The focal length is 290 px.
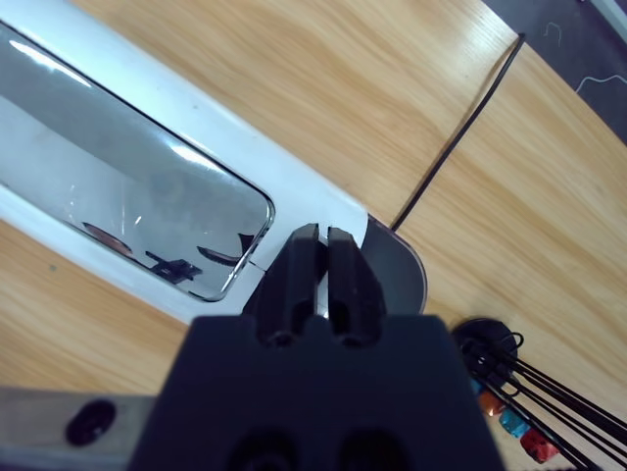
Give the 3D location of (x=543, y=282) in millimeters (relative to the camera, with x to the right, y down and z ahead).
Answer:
(300, 45, 390)

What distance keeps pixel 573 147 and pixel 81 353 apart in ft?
2.12

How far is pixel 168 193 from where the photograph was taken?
4.31 inches

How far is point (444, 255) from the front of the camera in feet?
1.20

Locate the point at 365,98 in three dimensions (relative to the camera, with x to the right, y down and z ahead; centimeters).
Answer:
(5.1, -17.0, 32.8)

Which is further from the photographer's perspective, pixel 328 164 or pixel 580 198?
pixel 580 198

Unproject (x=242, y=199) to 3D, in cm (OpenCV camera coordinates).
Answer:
(-3.0, -1.9, 11.1)

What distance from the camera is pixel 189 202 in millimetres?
111

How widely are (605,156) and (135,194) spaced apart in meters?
0.54

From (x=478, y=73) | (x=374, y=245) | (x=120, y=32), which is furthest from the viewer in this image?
(x=478, y=73)

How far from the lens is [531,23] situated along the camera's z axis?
110.0cm

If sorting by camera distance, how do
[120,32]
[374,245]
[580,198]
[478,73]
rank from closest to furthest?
[374,245], [120,32], [478,73], [580,198]

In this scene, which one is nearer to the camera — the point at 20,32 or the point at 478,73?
the point at 20,32

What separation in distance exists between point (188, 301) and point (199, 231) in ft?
0.10

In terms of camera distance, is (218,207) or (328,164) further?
(328,164)

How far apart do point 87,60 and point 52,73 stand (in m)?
0.01

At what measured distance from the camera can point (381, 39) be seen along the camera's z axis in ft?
1.06

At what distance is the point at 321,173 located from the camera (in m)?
0.33

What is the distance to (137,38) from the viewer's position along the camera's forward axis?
0.948 feet

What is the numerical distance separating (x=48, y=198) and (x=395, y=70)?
1.127 ft

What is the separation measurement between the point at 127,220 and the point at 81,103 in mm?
44

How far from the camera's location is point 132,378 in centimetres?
32.8

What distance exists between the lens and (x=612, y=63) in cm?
116.6
